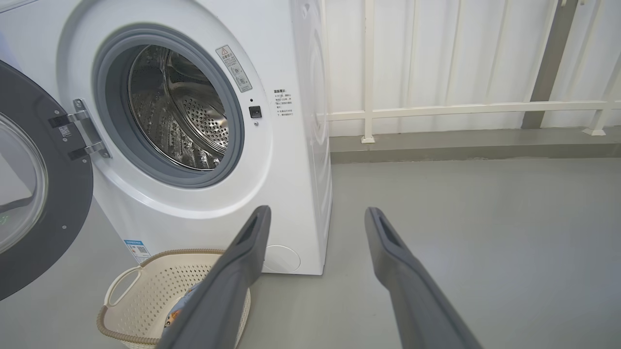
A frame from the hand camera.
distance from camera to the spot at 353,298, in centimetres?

Somewhere near 57.1 centimetres.

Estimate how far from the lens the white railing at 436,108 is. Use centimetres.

Depth: 113.5 centimetres.

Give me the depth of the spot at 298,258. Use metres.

It's 0.587 metres away.

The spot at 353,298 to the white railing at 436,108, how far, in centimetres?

Approximately 97.3 centimetres.

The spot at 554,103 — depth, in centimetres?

Around 104.9 centimetres.

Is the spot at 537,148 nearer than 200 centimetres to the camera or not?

Yes

